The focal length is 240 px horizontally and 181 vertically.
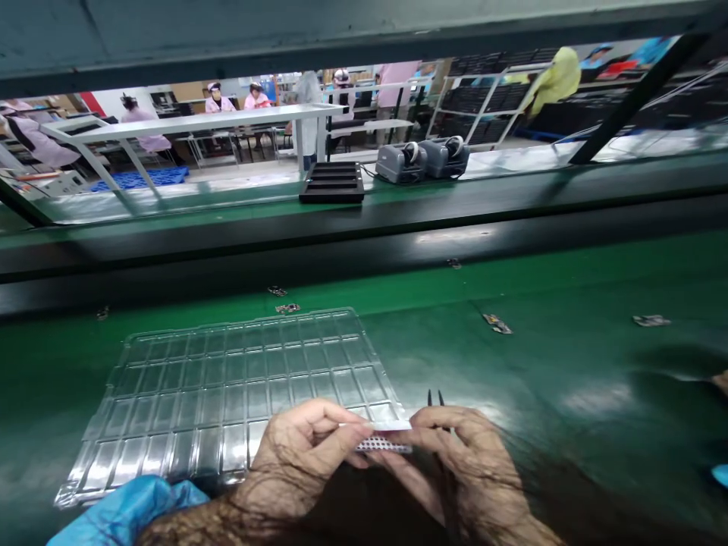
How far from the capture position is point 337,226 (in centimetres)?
83.3

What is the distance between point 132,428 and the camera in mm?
226

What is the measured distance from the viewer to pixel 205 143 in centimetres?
342.2

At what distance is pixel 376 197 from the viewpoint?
0.894 metres

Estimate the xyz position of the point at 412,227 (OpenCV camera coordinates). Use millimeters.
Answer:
(126, -174, 760)

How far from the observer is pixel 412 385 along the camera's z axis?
359 mm

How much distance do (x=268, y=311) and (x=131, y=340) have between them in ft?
0.818

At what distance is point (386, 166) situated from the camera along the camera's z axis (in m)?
1.001

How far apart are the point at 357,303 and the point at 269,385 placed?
0.244 meters

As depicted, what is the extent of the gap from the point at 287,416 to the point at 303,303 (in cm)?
29.0

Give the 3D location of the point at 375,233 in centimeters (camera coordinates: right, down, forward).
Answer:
(2.5, -15.0, 72.6)

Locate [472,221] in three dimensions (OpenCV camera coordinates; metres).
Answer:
(0.296, -0.201, 0.833)

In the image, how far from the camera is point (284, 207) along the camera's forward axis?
793 millimetres

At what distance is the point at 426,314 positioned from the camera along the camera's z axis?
479 mm

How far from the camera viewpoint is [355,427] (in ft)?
0.659

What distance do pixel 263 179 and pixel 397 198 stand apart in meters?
0.568

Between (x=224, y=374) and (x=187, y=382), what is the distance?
55 mm

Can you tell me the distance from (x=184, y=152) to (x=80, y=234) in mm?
3792
